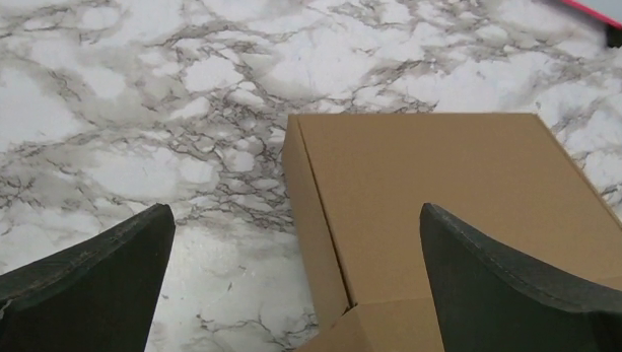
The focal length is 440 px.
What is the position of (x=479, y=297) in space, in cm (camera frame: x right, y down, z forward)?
(3.7, 2.7, 9.7)

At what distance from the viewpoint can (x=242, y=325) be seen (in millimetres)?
391

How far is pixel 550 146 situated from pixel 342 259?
253mm

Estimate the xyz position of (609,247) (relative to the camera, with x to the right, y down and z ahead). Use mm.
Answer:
(242, 58, 353)

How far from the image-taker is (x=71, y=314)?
0.088 metres

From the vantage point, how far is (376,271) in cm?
29.0

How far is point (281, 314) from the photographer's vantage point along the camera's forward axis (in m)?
0.399

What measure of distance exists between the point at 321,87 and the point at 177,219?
0.199m

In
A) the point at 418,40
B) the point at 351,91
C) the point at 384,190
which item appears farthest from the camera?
the point at 418,40

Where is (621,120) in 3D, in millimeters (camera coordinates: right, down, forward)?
(387, -70, 535)

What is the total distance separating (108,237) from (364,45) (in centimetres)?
42.8

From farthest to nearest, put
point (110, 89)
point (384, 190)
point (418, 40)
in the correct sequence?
point (418, 40) > point (110, 89) > point (384, 190)

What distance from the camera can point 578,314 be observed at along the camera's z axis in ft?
0.200

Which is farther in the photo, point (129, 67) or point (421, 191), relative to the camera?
point (129, 67)

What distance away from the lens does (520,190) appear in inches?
14.55

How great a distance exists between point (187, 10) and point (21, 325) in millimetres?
443

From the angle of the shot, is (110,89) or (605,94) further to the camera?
(605,94)

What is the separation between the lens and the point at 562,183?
1.268 feet

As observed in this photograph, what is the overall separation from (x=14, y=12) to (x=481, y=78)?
50.1cm

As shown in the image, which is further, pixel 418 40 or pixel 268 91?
pixel 418 40

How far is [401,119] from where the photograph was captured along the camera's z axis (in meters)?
0.388

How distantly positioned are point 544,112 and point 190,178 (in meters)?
0.412

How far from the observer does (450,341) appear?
0.122 meters
